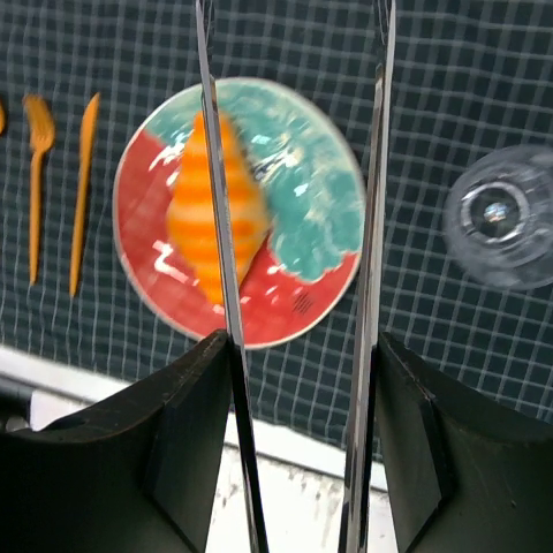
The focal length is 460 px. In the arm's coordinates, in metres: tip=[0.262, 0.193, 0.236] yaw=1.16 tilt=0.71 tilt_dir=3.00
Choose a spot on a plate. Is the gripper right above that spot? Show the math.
Plate: at (300, 156)
Spot straight below the gripper: (368, 252)
Offset right in the picture ~ -0.054 m
Offset up in the picture ~ 0.077 m
Picture right, in the arm's axes = (cos(yaw), sin(yaw)) = (cos(1.16), sin(1.16)) = (0.399, 0.917)
Picture up, in the arm's axes = (-sin(yaw), cos(yaw)) = (-0.917, 0.399)
Move = offset right * picture right + offset up * picture up = -0.054 * (0.399, 0.917) + 0.077 * (-0.917, 0.399) = (-0.092, -0.019) m
New position = tip + move = (0.262, 0.193) + (-0.092, -0.019) = (0.170, 0.174) m
Distance to move = sqrt((-0.092)**2 + (-0.019)**2) = 0.094 m
Lined up (within 0.02 m)? 0.094 >= 0.02, so no
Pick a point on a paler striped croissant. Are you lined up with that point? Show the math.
Paler striped croissant: at (190, 218)
Spot straight below the gripper: (368, 252)
Offset right in the picture ~ -0.129 m
Offset up in the picture ~ 0.030 m
Picture right, in the arm's axes = (cos(yaw), sin(yaw)) = (cos(1.16), sin(1.16)) = (0.399, 0.917)
Picture up, in the arm's axes = (-sin(yaw), cos(yaw)) = (-0.917, 0.399)
Move = offset right * picture right + offset up * picture up = -0.129 * (0.399, 0.917) + 0.030 * (-0.917, 0.399) = (-0.079, -0.106) m
New position = tip + move = (0.262, 0.193) + (-0.079, -0.106) = (0.183, 0.087) m
Distance to move = sqrt((-0.079)**2 + (-0.106)**2) = 0.132 m
Lined up (within 0.02 m)? 0.132 >= 0.02, so no
